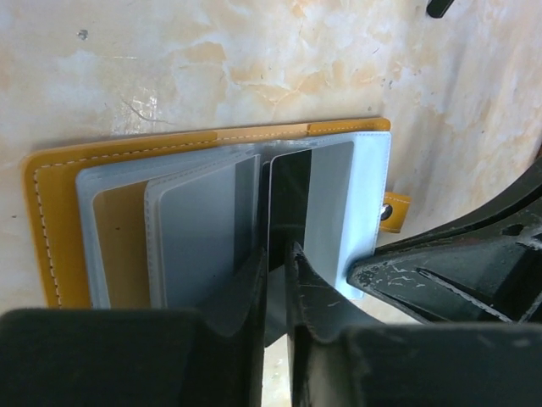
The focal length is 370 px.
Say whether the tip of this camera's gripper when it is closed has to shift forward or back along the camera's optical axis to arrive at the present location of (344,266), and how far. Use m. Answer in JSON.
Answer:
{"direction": "forward", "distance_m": 0.035}

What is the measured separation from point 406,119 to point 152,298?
0.546 feet

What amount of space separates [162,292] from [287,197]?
60 mm

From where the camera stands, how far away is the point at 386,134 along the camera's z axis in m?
0.17

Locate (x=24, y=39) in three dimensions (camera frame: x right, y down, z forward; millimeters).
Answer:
(-57, -38, 85)

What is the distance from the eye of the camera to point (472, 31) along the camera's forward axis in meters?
0.23

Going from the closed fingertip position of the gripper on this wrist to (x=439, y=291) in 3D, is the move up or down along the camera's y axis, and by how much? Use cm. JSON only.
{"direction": "down", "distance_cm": 2.5}

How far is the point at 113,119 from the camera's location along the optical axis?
10.3 cm

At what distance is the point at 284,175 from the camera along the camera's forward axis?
0.444 ft

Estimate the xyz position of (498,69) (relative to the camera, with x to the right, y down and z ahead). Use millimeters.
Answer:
(169, -100, 267)

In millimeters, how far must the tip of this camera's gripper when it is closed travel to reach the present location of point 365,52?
97

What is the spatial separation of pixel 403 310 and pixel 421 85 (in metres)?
0.13

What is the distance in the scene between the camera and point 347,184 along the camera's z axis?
0.16 m

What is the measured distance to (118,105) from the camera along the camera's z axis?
4.04 inches

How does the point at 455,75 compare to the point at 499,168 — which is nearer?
the point at 455,75

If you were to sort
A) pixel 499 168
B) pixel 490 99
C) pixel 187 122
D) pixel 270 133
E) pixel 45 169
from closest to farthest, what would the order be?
pixel 45 169 < pixel 187 122 < pixel 270 133 < pixel 490 99 < pixel 499 168

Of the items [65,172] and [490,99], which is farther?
[490,99]

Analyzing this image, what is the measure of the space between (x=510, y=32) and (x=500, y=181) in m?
0.14

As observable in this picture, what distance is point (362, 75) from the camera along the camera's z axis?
0.17 meters

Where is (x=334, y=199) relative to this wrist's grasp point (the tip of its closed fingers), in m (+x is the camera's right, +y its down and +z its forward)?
(0.026, -0.021, 0.012)

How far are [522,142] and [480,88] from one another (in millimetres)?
147

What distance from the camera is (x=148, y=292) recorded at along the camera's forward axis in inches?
3.97

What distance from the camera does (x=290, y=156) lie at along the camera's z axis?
0.444 feet

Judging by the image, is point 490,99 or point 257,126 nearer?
point 257,126

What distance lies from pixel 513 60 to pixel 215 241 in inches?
11.65

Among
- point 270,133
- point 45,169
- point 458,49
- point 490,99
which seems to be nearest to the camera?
point 45,169

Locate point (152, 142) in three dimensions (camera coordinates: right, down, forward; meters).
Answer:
(-0.035, -0.018, 0.110)
